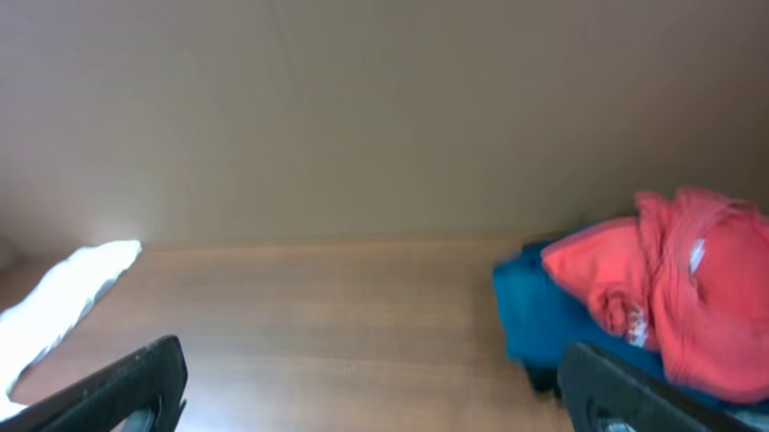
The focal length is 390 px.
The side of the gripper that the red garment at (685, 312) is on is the right.
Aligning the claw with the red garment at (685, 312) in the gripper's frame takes 26.9 cm right and 15.0 cm down.
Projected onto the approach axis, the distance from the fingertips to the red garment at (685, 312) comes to 20.6 cm.
